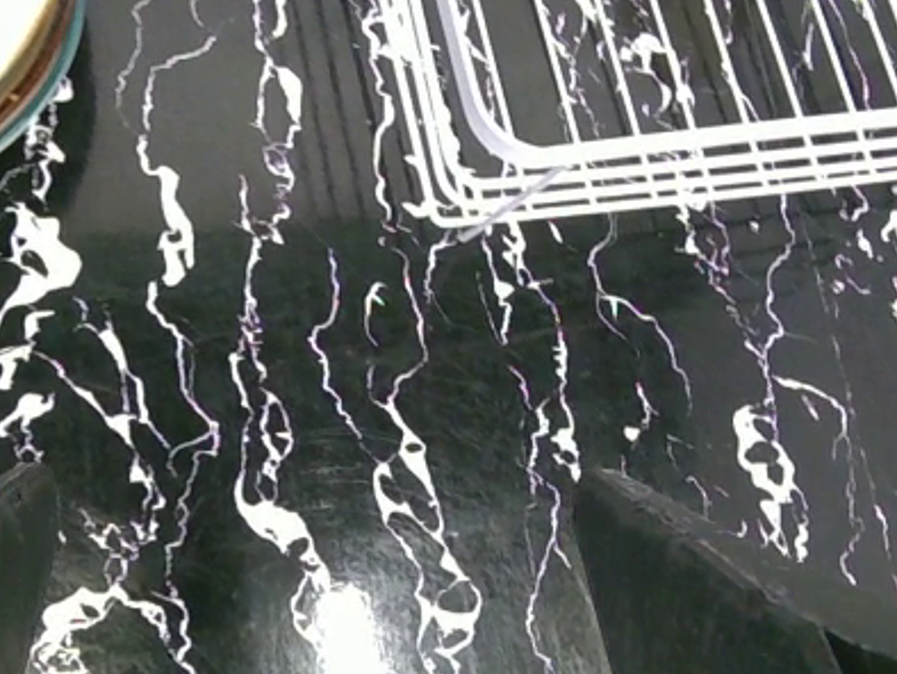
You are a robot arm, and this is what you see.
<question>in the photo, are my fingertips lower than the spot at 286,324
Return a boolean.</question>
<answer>True</answer>
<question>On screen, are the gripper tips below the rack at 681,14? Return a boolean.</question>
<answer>True</answer>
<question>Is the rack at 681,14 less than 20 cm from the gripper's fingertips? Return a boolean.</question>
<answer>False</answer>
